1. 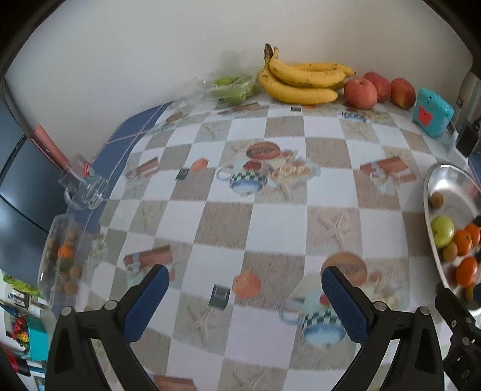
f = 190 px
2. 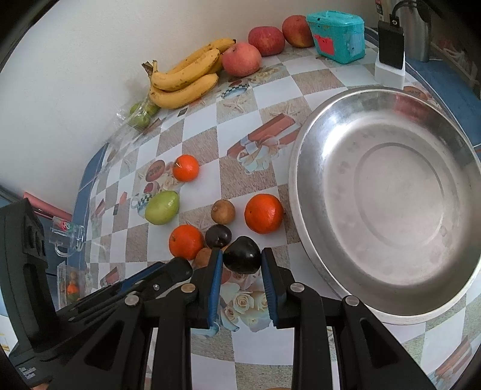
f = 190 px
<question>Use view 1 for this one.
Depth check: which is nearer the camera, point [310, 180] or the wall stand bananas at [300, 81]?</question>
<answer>Point [310, 180].</answer>
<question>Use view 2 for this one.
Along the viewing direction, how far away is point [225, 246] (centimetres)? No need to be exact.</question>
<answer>18cm.</answer>
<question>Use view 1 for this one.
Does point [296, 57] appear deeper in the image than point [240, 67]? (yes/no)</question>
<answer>No.</answer>
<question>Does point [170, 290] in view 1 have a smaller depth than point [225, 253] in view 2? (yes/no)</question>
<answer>No.</answer>
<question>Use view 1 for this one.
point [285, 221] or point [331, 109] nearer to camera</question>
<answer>Point [285, 221].</answer>
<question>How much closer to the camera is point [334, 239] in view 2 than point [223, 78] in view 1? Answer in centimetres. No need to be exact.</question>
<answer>26cm.</answer>
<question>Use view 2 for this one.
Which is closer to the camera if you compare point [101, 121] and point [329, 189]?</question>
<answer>Point [329, 189].</answer>
